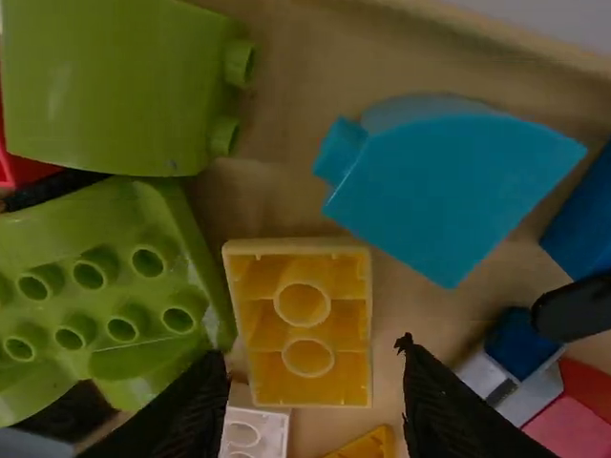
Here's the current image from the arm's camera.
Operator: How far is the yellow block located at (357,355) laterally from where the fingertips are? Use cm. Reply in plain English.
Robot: Measured left/right from the fingertips, the yellow block located at (357,355) sits 1.1cm right.
